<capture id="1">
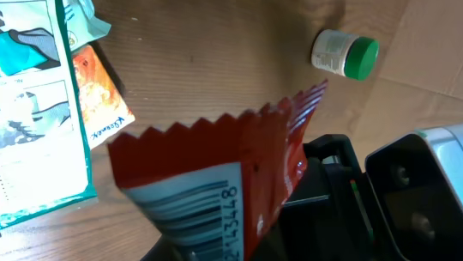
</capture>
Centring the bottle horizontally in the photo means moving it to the left.
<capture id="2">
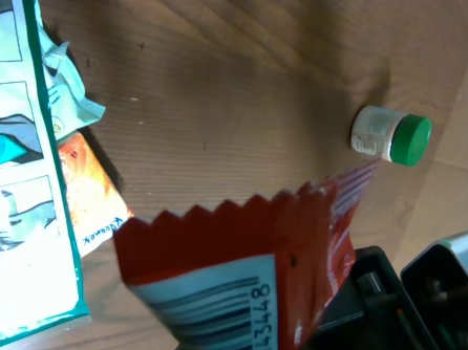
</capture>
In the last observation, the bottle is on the right.
